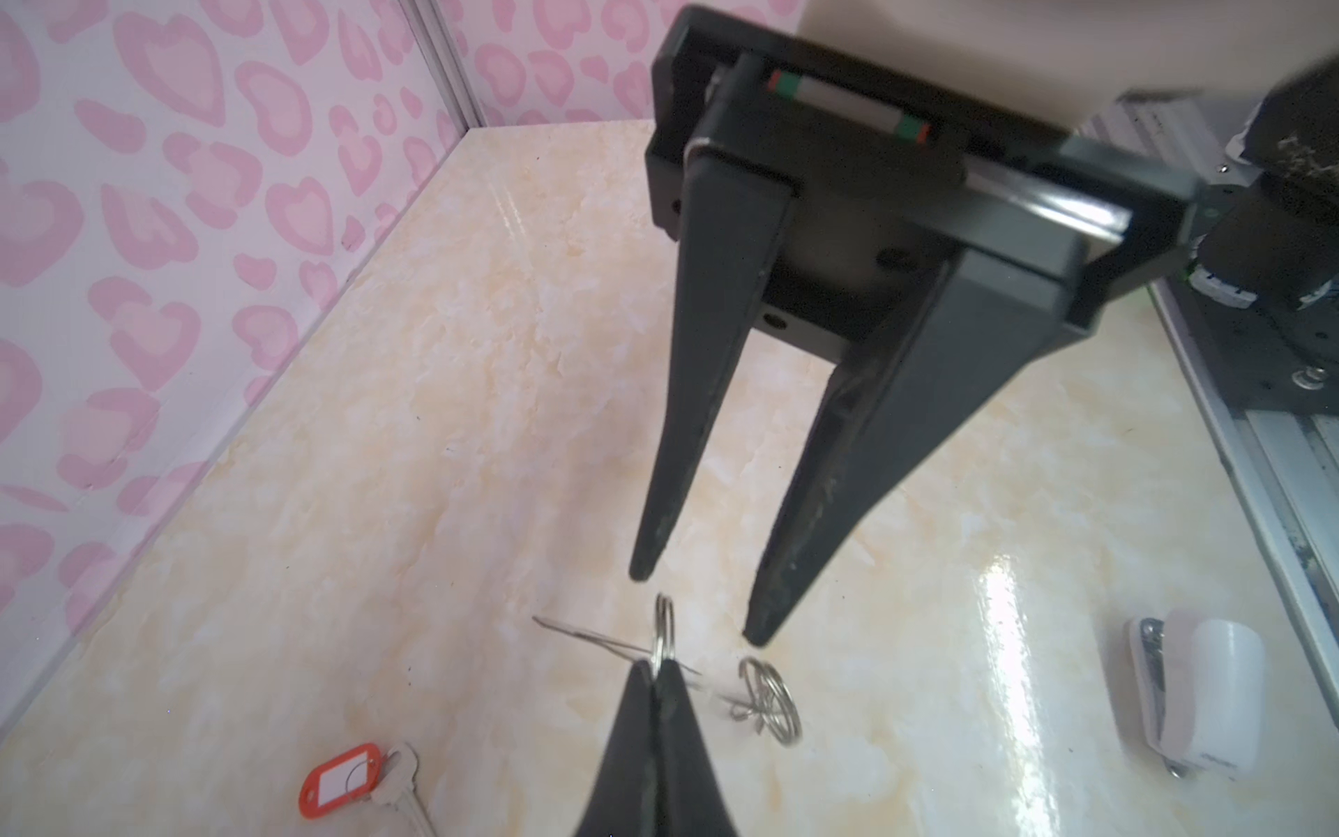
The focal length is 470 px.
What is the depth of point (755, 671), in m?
0.250
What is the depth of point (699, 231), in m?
0.087
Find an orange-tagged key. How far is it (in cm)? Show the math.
Location: (341, 780)
Opposite edges: (298, 801), (380, 762)
Apparent size = sqrt((380 - 298)**2 + (801 - 762)**2) = 91 px
True size ~ 4.9 cm
Distance = focal length * true size / apparent size = 470 * 4.9 / 91 = 25.3 cm
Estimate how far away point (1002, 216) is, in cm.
8.0
